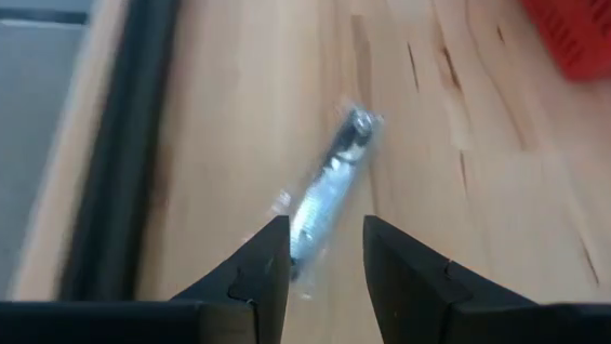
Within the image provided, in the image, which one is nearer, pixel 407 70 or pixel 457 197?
pixel 457 197

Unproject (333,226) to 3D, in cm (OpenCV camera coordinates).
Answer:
(1.2, 2.3, 14.8)

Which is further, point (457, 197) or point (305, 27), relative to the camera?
point (305, 27)

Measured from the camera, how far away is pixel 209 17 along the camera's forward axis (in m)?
0.190

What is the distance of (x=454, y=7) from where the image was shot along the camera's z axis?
8.26 inches

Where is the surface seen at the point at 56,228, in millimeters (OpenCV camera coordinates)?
(-96, 22, 133)

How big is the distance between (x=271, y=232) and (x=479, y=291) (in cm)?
4.9

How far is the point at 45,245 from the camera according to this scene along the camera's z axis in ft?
0.428

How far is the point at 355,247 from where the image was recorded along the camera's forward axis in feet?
0.478

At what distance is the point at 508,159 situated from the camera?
6.66 inches

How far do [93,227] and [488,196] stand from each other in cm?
16.4

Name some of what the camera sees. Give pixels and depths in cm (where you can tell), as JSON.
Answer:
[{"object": "clear packet", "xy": [329, 183]}, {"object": "black frame rail", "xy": [124, 134], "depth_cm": 14.2}]

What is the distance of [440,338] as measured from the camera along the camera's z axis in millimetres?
61

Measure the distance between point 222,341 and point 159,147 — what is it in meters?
0.134

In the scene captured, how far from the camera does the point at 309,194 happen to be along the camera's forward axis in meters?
0.143

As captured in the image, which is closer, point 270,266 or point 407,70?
point 270,266

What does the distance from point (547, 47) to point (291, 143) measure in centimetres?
15.8

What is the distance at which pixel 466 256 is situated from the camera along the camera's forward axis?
0.148m
